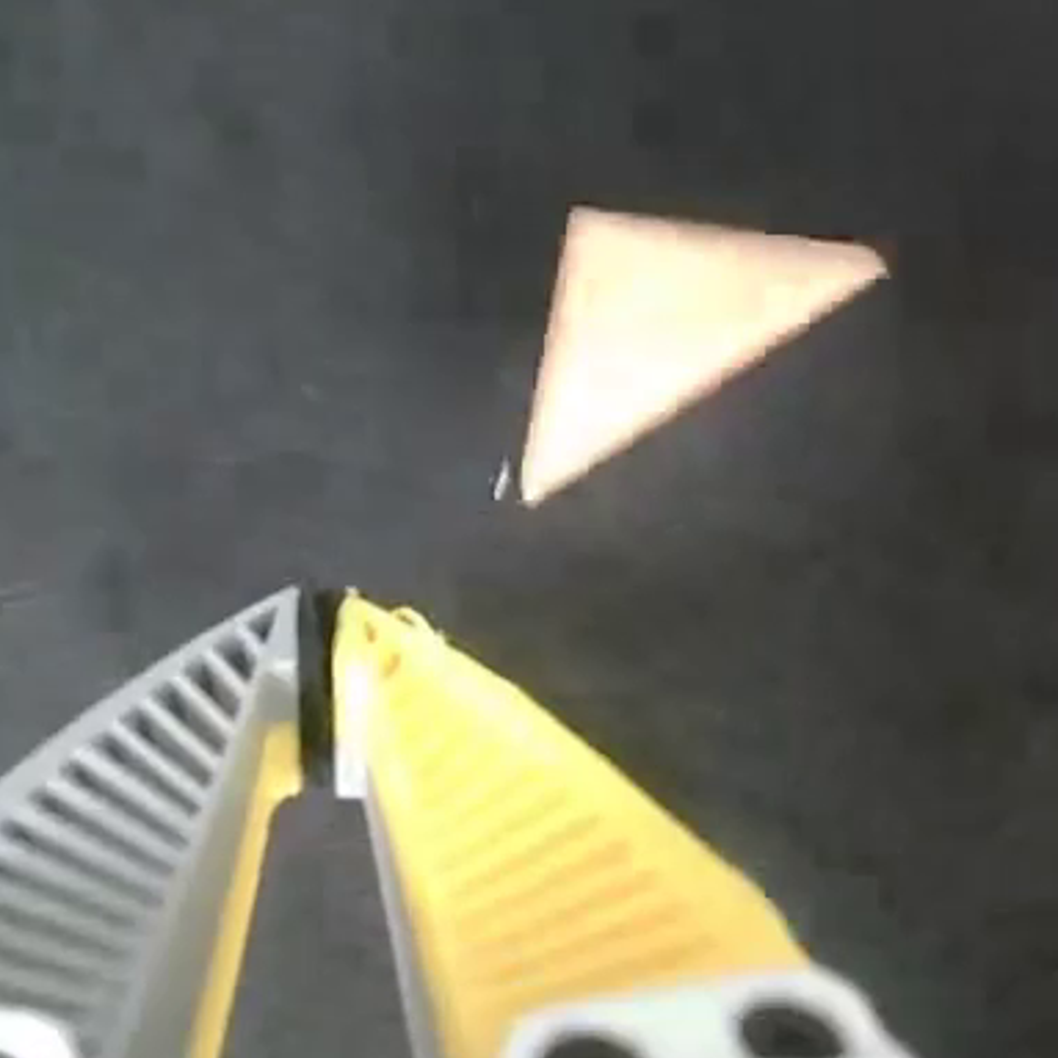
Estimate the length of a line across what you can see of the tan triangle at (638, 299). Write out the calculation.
Physical size ≈ 2.7 cm
Edge pixels: (578, 208), (701, 395)
Size in pixels = √((701 − 578)² + (395 − 208)²) = 224 px
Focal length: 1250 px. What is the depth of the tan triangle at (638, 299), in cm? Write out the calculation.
Distance = focal length × physical size ÷ size in pixels = 1250 × 2.7 ÷ 224 = 15.1 cm
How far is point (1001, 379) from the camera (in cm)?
14.6
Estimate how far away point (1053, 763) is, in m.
0.17
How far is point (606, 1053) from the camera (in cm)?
7.2
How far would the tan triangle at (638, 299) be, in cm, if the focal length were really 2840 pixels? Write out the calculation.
Distance = focal length × physical size ÷ size in pixels = 2840 × 2.7 ÷ 224 = 34.2 cm
